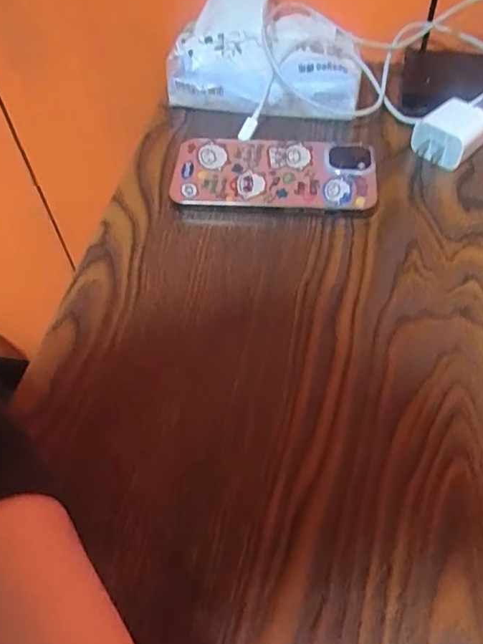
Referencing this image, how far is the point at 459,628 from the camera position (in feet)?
0.72

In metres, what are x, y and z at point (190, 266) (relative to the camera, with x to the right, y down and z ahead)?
(-0.032, -0.034, 0.345)

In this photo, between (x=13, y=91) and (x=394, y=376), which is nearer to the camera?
(x=394, y=376)

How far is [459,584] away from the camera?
23.0 centimetres

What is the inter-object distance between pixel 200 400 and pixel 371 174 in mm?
204

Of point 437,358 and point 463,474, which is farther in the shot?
point 437,358

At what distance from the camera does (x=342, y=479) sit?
0.27 meters

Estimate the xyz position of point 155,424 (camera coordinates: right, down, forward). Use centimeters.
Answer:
(-4.6, 5.6, 28.8)

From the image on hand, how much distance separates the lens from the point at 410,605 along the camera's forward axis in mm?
227

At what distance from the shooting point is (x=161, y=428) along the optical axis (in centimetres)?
28.7

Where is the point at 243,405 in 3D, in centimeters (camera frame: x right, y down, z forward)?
(0.1, 4.6, 29.2)

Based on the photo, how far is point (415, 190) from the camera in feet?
1.26

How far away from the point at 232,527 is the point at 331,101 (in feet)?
1.03

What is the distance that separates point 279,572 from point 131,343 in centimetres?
15.3

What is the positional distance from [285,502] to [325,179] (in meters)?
0.22

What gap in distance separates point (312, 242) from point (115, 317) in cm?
13.5

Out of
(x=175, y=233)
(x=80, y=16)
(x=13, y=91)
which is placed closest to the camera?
(x=175, y=233)

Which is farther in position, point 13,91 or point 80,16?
point 13,91

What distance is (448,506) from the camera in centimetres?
25.2

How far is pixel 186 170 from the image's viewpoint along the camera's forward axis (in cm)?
38.8

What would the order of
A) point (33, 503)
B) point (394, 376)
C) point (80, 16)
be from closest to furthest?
point (33, 503) → point (394, 376) → point (80, 16)

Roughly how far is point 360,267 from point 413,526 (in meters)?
0.16

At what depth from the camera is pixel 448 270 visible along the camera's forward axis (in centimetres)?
33.7
